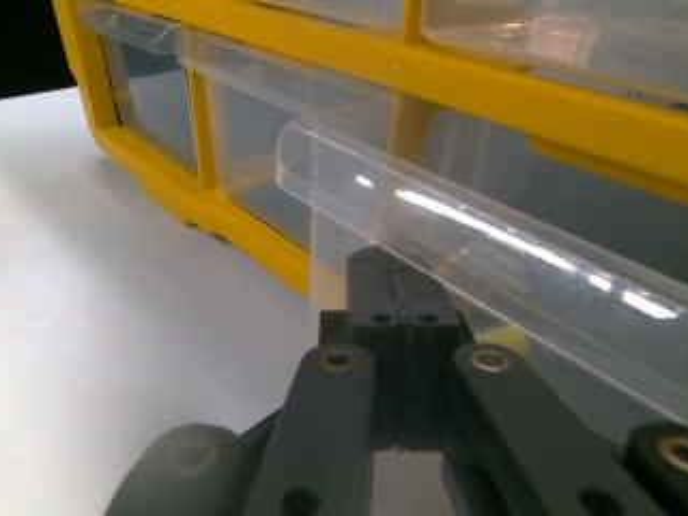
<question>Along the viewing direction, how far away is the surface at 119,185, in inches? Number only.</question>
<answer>11.7</answer>
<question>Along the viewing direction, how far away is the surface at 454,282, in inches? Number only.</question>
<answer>3.3</answer>
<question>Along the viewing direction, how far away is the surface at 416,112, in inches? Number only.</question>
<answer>5.0</answer>
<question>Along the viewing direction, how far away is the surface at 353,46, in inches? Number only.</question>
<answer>5.4</answer>
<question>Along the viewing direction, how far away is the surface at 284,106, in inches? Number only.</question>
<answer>6.3</answer>
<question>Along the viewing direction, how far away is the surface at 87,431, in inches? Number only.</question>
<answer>6.2</answer>
